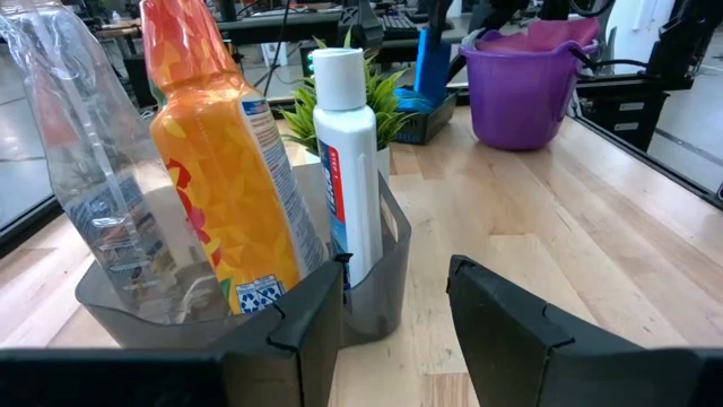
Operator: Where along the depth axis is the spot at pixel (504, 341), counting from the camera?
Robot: Approximately 7.3 cm.
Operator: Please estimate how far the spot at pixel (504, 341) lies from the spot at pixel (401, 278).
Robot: Approximately 16.6 cm.
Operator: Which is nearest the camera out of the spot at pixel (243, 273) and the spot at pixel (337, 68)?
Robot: The spot at pixel (337, 68).
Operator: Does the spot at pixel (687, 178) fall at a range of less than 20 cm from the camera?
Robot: No.
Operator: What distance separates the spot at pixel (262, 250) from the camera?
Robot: Approximately 21.3 cm.
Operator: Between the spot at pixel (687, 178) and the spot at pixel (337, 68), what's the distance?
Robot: Approximately 43.8 cm.
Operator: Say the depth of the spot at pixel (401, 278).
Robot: Approximately 23.8 cm.
